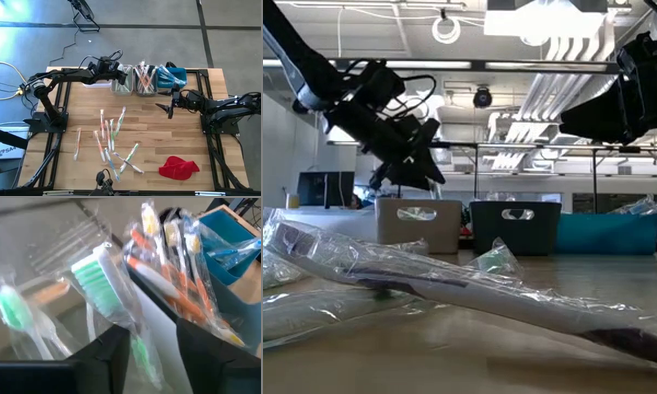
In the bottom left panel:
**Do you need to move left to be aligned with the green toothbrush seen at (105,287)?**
yes

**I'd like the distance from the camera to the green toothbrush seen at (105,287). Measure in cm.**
9.9 cm

